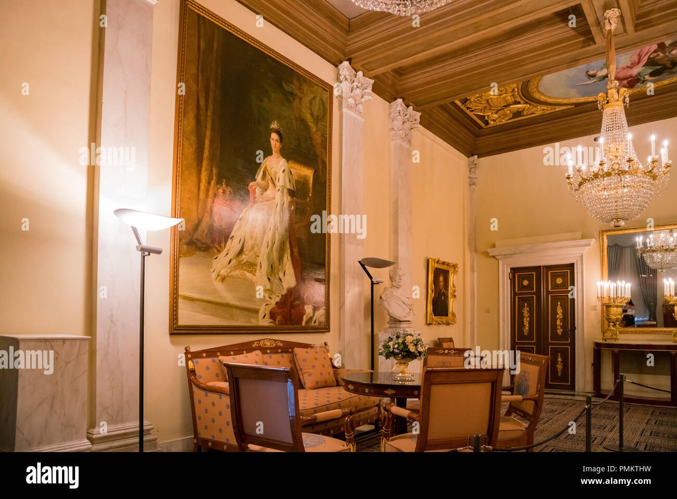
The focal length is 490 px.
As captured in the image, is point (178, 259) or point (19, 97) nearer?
point (19, 97)

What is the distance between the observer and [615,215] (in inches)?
246

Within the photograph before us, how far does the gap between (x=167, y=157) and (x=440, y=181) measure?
6.84 meters

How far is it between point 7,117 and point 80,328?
69.8 inches

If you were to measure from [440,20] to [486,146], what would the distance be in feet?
18.0

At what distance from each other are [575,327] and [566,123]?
435cm

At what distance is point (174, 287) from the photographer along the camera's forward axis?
16.2 feet

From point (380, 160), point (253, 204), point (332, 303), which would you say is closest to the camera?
point (253, 204)

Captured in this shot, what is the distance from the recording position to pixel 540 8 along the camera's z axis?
20.7ft

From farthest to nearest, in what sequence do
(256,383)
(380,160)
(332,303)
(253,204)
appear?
(380,160) → (332,303) → (253,204) → (256,383)

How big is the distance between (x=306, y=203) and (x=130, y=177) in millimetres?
2725

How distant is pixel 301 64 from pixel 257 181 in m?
2.10

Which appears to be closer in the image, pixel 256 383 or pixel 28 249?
pixel 256 383

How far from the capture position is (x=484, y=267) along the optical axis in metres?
11.6

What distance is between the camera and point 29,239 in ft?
12.6

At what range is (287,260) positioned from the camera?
6363mm

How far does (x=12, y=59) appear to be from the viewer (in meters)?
3.86

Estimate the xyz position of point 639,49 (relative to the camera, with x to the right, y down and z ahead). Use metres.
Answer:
(4.82, -3.20, 7.79)

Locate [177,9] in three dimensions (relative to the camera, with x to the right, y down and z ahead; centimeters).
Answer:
(-174, -260, 526)

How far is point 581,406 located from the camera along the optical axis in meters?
8.56

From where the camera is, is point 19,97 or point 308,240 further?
point 308,240

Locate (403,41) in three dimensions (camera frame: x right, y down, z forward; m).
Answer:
(0.95, -3.02, 7.07)

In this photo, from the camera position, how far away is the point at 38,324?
12.6 ft
